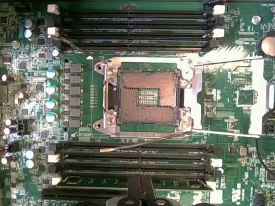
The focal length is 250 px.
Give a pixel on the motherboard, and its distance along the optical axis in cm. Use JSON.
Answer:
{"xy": [233, 174], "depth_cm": 23.8}

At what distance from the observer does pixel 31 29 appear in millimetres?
233

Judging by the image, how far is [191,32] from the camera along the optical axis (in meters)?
0.235

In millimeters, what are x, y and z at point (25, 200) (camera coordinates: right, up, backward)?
(-112, -98, -234)

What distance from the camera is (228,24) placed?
0.783ft

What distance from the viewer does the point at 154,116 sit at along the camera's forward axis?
23.5cm

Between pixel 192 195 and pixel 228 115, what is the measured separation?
0.084 metres

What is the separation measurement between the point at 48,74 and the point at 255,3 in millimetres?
204

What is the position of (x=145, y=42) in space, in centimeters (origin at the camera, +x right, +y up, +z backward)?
(0.7, 5.7, -23.7)

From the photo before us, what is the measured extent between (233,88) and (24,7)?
0.702ft

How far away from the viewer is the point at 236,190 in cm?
23.8

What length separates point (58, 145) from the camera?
222mm

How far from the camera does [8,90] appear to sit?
0.234 metres

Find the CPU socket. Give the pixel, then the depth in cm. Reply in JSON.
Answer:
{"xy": [145, 98], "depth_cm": 23.6}

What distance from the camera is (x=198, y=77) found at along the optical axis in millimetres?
228
